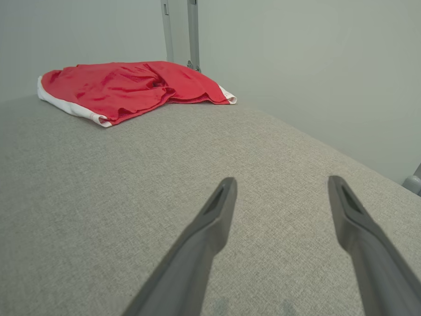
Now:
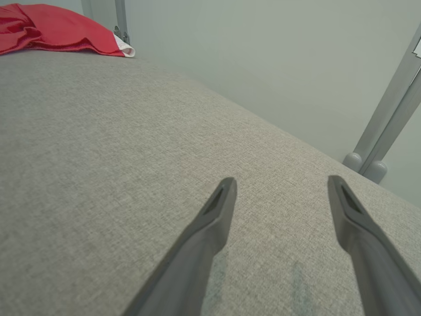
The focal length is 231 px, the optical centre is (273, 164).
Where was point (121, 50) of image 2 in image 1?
[227, 99]
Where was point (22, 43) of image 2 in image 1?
[164, 99]
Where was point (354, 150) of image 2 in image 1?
[415, 173]
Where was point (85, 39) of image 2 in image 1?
[205, 93]
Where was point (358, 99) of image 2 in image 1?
[419, 128]
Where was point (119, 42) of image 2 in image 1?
[224, 91]
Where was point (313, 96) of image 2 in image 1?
[374, 123]
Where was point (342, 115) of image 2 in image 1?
[403, 142]
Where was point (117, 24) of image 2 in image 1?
[190, 59]
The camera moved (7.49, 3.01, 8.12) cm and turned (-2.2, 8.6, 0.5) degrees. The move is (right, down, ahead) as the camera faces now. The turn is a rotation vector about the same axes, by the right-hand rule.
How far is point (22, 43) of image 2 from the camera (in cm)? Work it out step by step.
Match in image 1: (164, 99)
Lens distortion: too large to triangulate
Depth by eye ≈ 26.9 cm
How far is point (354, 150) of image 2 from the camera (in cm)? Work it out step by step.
Match in image 1: (415, 173)
Lens distortion: small
Without the rotation = (415, 173) rotated by (2.2, -8.6, -0.5) degrees = (371, 163)
Parallax in x = 371 - 354 = 17 px
Pixels from centre = 371 - 273 = 98 px
Depth = (focal length × move right - pixels from centre × move ahead) / parallax = (231 × 7.49 - 98 × 8.12) / 17 = (1730.19 - 795.76) / 17 = 934.43 / 17 = 55.0 cm
